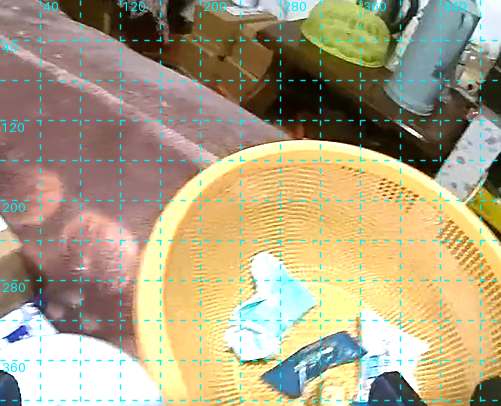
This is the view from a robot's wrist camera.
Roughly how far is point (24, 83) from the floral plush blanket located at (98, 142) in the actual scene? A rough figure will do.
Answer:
0.16 m
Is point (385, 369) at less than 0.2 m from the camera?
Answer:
no
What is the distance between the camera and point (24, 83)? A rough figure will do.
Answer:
0.47 m
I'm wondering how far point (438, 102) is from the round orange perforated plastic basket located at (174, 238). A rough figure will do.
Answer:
1.00 m
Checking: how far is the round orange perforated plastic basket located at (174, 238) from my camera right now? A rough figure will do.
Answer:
0.25 m
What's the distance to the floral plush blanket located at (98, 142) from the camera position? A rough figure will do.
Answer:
0.42 m
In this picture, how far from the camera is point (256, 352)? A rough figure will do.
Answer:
0.29 m
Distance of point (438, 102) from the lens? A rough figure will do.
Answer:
1.03 m
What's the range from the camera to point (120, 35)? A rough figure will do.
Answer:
1.54 m
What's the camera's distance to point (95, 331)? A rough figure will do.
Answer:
0.30 m
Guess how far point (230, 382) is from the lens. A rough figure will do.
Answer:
0.29 m
